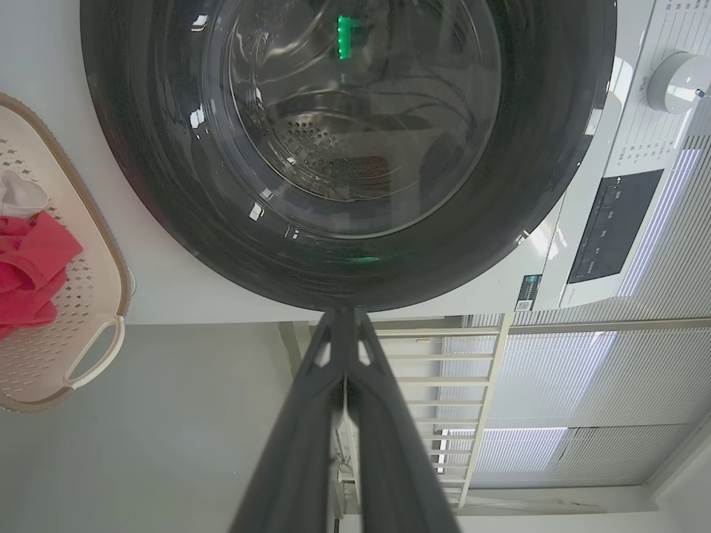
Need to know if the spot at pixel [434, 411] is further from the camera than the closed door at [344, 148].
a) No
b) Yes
b
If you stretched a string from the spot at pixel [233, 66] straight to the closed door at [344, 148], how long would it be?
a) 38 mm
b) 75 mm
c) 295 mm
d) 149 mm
d
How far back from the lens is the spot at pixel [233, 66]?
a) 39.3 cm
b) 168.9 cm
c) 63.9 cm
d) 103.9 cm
a
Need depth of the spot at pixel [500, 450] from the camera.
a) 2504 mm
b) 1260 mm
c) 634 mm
a
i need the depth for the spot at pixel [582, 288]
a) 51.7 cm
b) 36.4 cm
a
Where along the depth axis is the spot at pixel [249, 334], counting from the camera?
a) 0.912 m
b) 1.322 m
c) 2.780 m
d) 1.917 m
b
